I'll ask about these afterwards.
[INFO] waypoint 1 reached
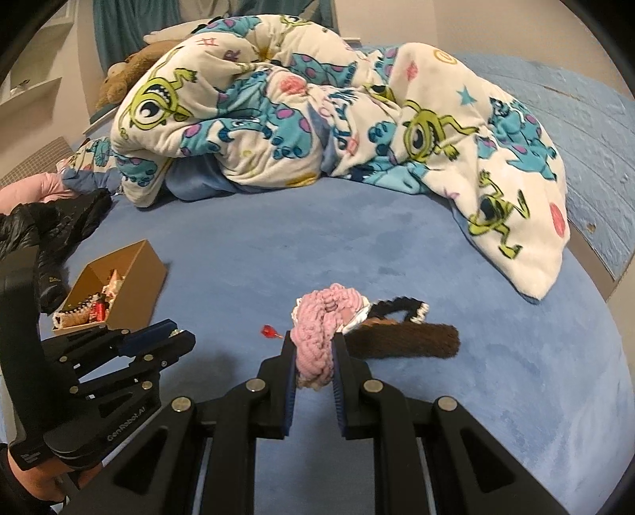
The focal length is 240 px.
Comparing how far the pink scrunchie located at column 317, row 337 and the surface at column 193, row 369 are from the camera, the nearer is the pink scrunchie located at column 317, row 337.
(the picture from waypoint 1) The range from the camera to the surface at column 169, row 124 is 40.7 cm.
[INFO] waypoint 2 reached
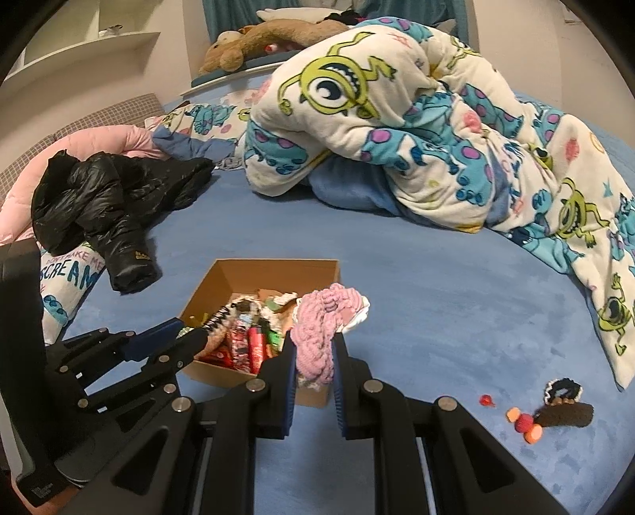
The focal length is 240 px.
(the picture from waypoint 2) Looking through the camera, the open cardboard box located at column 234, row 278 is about 39.1 cm away.
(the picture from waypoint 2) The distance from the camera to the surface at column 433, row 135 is 43.9 cm.
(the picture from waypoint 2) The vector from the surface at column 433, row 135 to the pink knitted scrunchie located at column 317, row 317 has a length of 53.3 cm.
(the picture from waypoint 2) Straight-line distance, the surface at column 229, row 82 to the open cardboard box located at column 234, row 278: 118.7 cm.
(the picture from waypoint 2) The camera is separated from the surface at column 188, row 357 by 14.5 cm.
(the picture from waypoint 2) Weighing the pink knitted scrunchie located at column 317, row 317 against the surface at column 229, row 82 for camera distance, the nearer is the pink knitted scrunchie located at column 317, row 317.
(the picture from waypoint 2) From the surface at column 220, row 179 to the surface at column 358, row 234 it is 69.8 cm.
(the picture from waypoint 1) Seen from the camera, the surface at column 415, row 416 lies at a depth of 6.2 cm.
